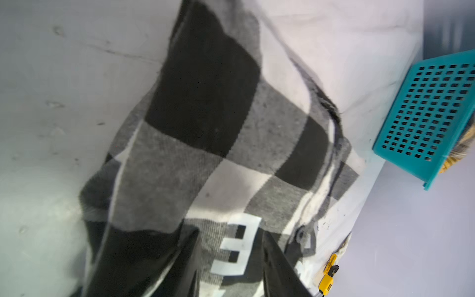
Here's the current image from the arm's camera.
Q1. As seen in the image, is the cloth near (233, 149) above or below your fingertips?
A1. Above

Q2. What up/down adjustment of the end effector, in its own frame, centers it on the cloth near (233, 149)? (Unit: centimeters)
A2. Up: 4.6 centimeters

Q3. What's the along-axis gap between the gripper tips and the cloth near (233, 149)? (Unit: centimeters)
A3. 2.0 centimeters

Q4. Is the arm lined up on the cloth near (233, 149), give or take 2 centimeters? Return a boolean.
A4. False

